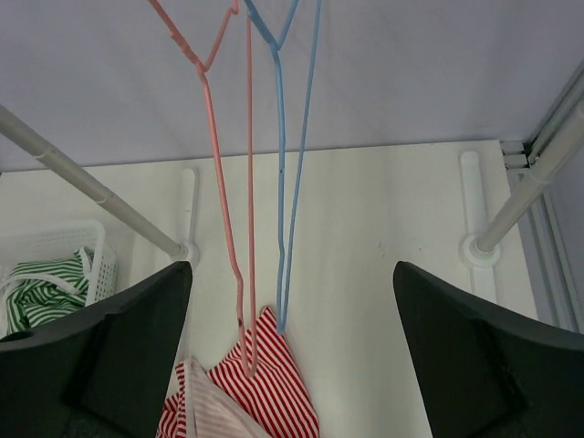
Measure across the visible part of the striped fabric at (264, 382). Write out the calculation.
Actual span: about 11.2 cm
Endpoints: (231, 397), (296, 369)
Apparent span = sqrt((296 - 231)^2 + (397 - 369)^2) = 71 px
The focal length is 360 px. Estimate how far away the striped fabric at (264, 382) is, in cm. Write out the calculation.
Distance = focal length * actual span / apparent span = 360 * 11.2 / 71 = 56.8 cm
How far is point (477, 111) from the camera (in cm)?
59.8
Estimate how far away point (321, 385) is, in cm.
54.1
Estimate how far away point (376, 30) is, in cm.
46.6
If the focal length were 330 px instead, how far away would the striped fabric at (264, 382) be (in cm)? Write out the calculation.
Distance = focal length * actual span / apparent span = 330 * 11.2 / 71 = 52.1 cm
